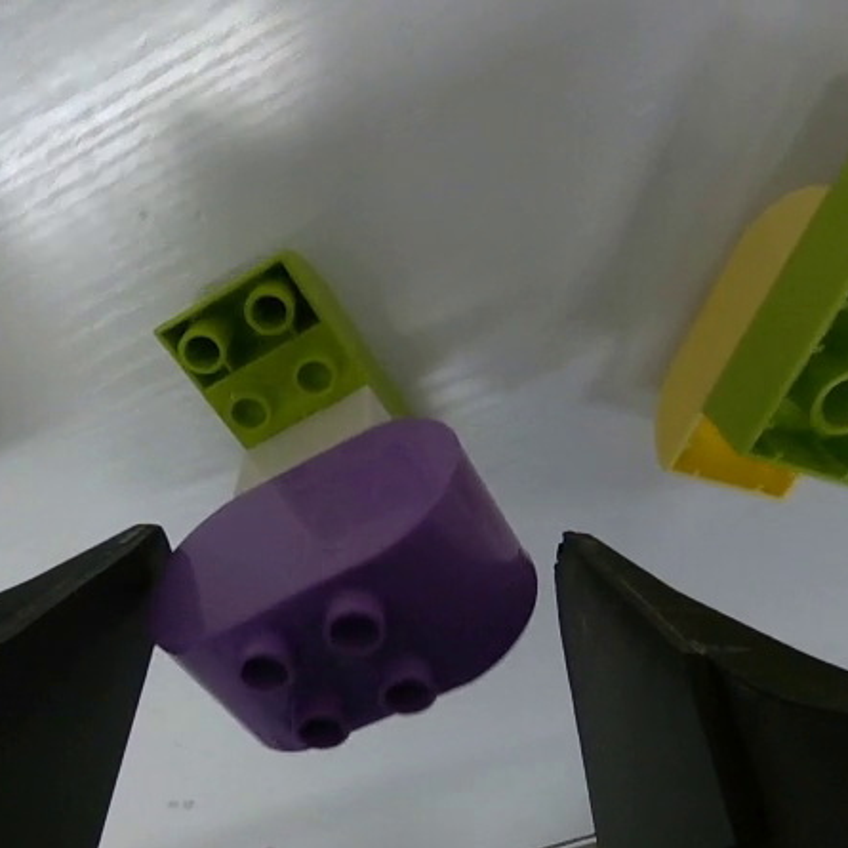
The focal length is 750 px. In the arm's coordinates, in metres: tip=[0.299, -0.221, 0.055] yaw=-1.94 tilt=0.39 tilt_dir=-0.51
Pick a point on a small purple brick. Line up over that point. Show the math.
Small purple brick: pixel (359, 585)
Spot straight below the gripper: (352, 547)
Error right in the image: about 0.001 m
Error up in the image: about 0.019 m (measured in the arm's xy plane; from this camera angle, the point appears below the landing spot)
Image right, in the arm's axes = (cos(yaw), sin(yaw)) = (cos(-1.94), sin(-1.94)) = (-0.361, -0.933)
Image up, in the arm's axes = (-sin(yaw), cos(yaw)) = (0.933, -0.361)
Move = error right * image right + error up * image up = 0.001 * (-0.361, -0.933) + 0.019 * (0.933, -0.361) = (0.017, -0.008) m
New position = tip + move = (0.299, -0.221) + (0.017, -0.008) = (0.316, -0.229) m
Length of the move = sqrt(0.017^2 + (-0.008)^2) = 0.019 m
Lined up already (within 0.02 m)? 0.019 < 0.02, so yes
